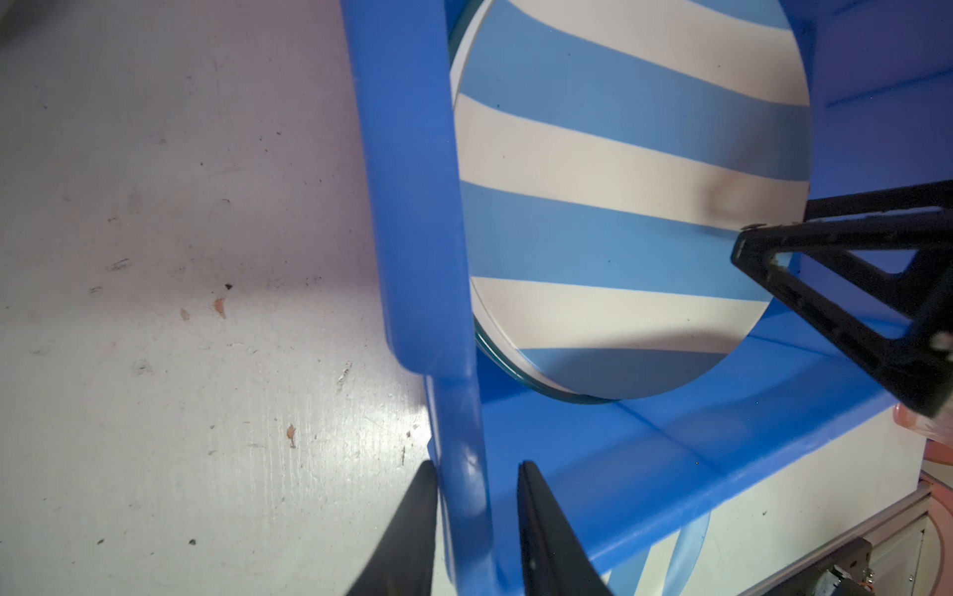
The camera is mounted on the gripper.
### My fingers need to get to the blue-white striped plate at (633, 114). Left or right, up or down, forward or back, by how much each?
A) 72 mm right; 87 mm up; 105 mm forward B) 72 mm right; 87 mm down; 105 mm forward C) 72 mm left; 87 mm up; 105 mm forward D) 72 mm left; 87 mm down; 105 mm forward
A

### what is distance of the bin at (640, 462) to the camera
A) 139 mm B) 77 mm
A

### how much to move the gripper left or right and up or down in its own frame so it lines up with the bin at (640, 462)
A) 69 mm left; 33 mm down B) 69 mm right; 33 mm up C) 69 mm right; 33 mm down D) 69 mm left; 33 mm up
C

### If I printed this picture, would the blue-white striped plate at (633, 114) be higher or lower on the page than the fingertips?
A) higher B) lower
A

